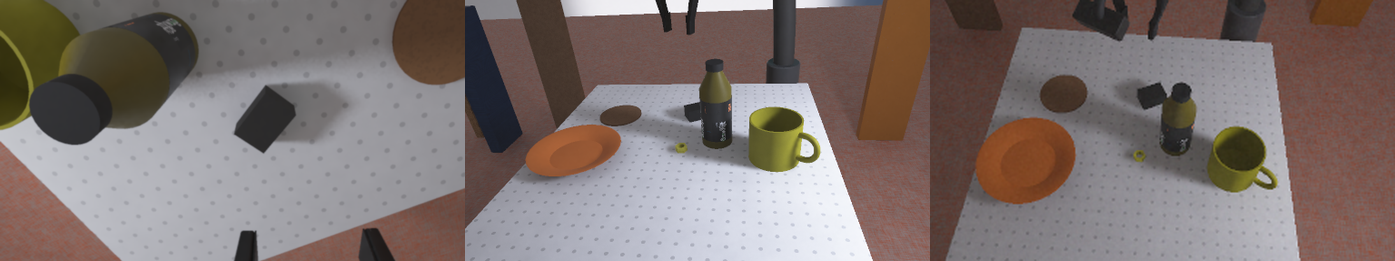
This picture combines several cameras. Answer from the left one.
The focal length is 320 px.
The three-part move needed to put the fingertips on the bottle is 3.7 inches left, 2.4 inches up and 2.0 inches forward.
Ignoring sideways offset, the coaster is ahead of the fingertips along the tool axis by 7.0 inches.
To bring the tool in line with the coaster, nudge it right.
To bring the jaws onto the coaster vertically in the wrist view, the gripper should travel 2.4 inches up.
